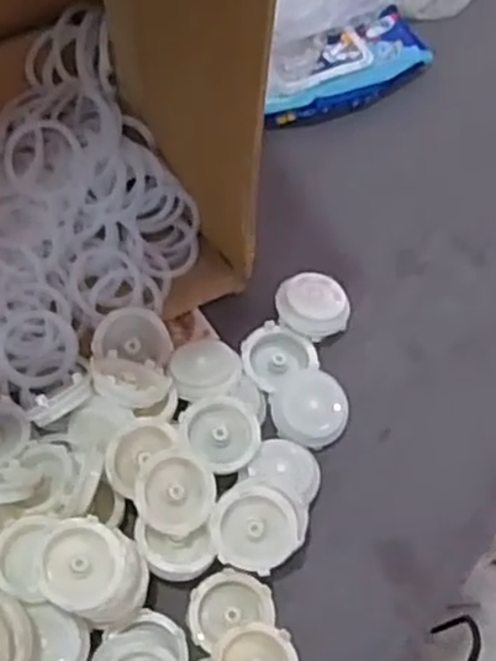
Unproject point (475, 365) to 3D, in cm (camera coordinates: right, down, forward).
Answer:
(18.0, 2.9, 65.8)

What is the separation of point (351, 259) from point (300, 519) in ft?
0.809

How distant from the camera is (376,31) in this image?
0.799 meters

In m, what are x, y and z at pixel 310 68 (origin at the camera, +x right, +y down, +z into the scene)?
(0.055, -0.236, 0.765)

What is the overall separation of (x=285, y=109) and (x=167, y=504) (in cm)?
37.9

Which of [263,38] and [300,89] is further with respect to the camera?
[300,89]

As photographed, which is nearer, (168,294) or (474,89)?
(168,294)

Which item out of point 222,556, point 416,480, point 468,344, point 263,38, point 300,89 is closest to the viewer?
point 263,38

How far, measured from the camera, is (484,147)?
75.5 cm

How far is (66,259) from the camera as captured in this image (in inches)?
24.93

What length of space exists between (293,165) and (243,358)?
0.653 ft

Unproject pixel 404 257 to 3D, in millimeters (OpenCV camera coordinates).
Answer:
(131, -61, 705)

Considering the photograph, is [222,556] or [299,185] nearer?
[222,556]

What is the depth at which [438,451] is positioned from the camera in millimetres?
622

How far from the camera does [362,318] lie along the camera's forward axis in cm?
68.5

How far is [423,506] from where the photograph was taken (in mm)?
597

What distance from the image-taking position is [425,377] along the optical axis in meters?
0.656

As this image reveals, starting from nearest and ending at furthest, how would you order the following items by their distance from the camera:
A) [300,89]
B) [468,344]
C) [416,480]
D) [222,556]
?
[222,556], [416,480], [468,344], [300,89]

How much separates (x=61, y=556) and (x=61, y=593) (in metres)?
0.023

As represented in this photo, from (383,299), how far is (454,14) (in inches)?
13.01

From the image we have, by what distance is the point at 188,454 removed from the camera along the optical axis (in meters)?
0.570

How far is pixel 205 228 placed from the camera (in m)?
0.669

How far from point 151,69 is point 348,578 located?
388 millimetres
